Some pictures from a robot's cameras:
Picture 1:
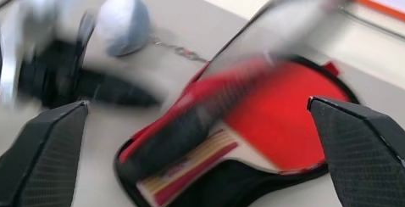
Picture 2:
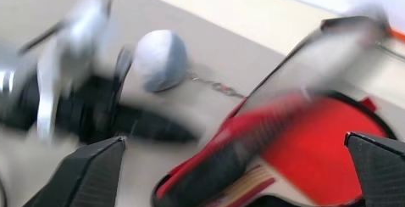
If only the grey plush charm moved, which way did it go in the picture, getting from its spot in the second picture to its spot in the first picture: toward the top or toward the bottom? Toward the top.
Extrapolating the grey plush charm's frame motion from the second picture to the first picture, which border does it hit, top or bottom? Top.
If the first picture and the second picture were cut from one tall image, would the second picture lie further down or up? Up.
